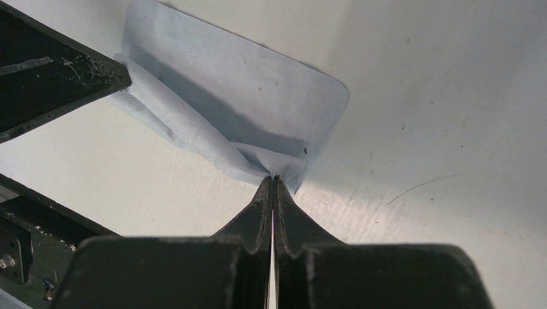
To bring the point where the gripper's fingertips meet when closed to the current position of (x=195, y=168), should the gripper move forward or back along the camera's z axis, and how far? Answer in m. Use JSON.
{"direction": "forward", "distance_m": 0.036}

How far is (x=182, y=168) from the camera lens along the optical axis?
0.620 ft

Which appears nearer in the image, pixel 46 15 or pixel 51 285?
pixel 46 15

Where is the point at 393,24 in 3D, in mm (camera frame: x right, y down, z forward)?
(54, -60, 127)

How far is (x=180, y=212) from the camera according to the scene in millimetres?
202

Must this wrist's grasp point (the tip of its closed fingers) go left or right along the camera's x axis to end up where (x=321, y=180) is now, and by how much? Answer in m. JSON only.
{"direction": "right", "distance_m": 0.028}

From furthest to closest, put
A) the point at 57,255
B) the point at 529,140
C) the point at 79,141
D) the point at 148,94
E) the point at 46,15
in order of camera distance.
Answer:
the point at 57,255 > the point at 79,141 > the point at 46,15 > the point at 148,94 > the point at 529,140

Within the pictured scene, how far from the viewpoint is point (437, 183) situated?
0.143m

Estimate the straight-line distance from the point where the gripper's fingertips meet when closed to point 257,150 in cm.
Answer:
2.2

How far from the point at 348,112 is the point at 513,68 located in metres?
0.071

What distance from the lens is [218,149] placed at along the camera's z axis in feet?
0.506

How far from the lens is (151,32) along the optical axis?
164 mm

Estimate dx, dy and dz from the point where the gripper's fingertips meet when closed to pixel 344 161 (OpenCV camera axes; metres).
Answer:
(0.039, -0.013, 0.004)

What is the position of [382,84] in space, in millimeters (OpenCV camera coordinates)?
(52, -35, 136)

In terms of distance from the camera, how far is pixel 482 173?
5.33 inches

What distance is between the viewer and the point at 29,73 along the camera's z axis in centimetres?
11.7

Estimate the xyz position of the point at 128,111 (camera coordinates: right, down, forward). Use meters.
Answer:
(-0.098, -0.029, 0.183)

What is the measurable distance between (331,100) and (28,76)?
0.137 m

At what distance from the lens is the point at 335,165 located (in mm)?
156

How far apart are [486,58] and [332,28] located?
0.069 metres

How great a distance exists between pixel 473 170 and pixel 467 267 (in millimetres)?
128

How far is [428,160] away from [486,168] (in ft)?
0.086

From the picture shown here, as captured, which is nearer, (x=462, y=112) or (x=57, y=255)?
(x=462, y=112)

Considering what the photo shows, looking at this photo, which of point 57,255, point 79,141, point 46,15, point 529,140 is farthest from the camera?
point 57,255

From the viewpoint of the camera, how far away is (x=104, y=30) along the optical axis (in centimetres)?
17.3

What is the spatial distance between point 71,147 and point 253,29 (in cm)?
17.3

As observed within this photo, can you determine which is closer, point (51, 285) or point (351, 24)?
point (351, 24)
